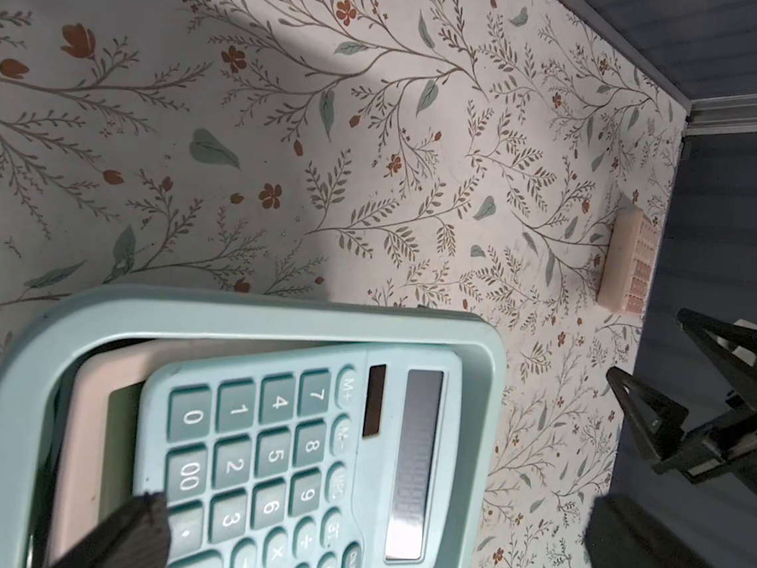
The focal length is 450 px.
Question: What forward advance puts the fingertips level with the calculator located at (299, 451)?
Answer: ~73 mm.

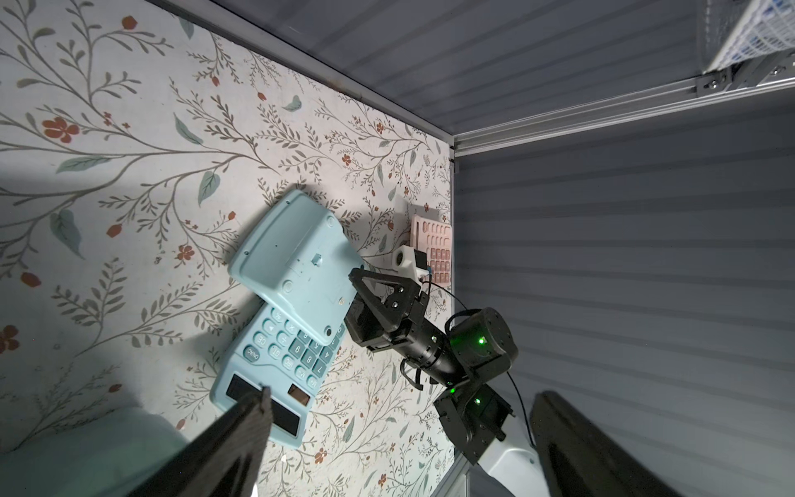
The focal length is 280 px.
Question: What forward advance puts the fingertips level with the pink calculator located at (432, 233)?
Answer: ~420 mm.

